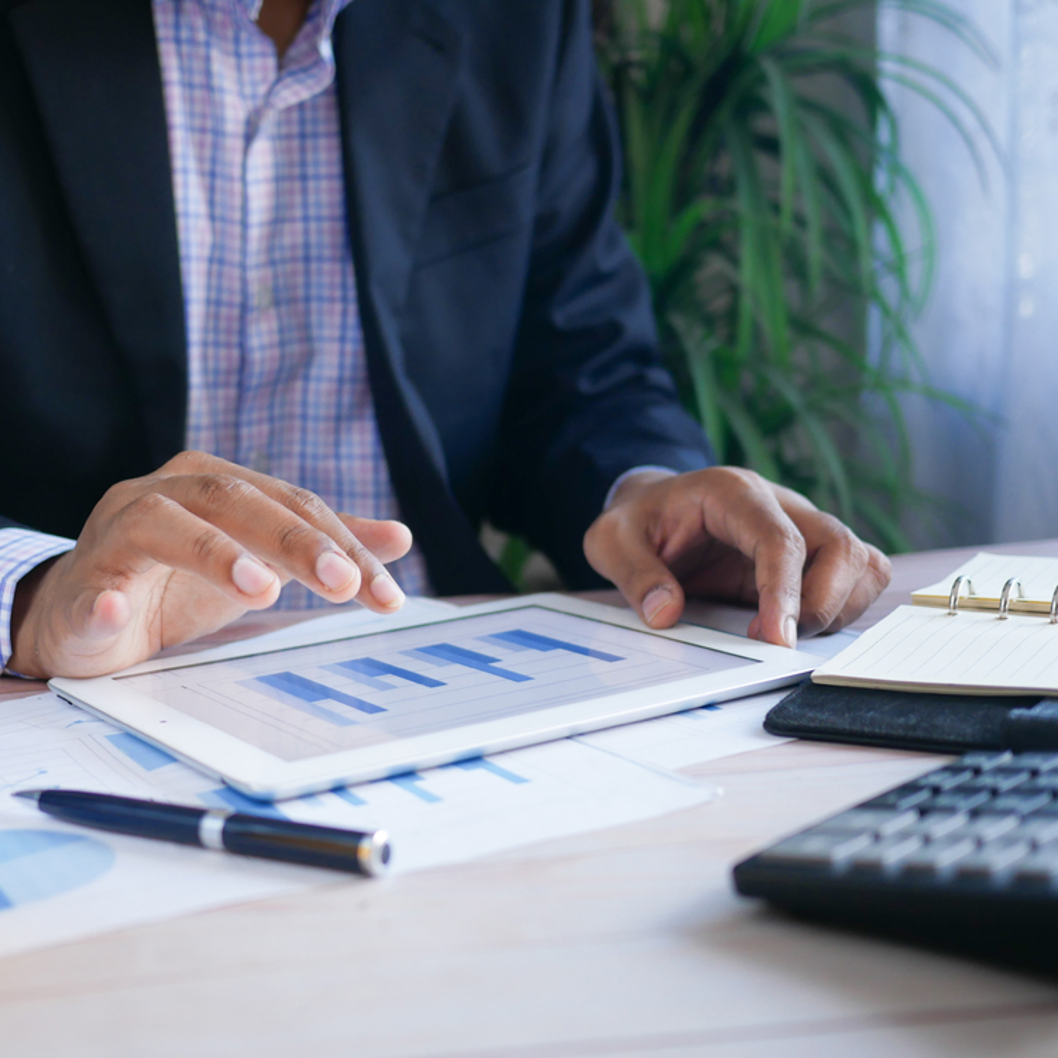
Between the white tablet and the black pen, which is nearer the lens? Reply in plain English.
Of the black pen and the white tablet, the one in front from the camera's view is the black pen.

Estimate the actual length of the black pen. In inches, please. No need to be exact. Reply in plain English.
At its longest, the black pen measures roughly 4 inches.

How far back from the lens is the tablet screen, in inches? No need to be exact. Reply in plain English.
In this image, the depth of the tablet screen is roughly 25 inches.

